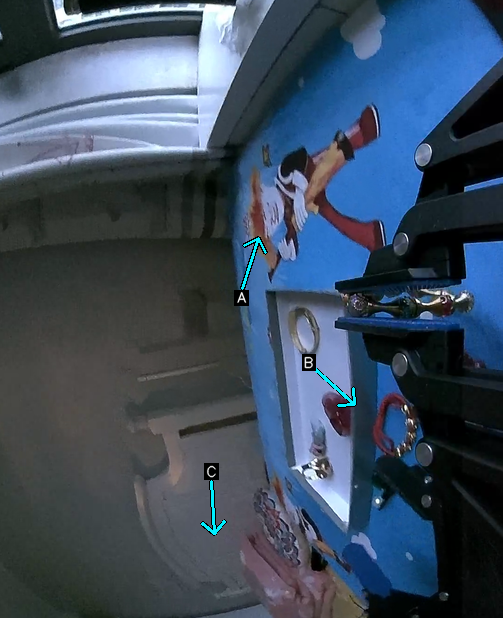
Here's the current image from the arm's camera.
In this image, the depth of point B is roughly 23.1 cm.
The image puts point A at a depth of 47.2 cm.
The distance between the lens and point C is 112.2 cm.
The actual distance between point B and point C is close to 141.0 cm.
